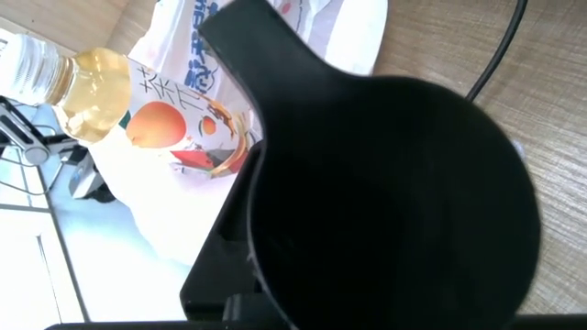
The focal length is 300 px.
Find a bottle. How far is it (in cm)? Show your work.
Pixel: (106, 94)
Opposite edges: (105, 136), (140, 65)
Size in pixels = sqrt((140 - 105)^2 + (136 - 65)^2) = 79 px
Real size ≈ 5.6 cm
Depth = focal length * real size / size in pixels = 300 * 5.6 / 79 = 21.3 cm
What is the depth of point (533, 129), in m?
0.174
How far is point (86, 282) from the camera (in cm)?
170.0
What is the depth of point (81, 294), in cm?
169.6
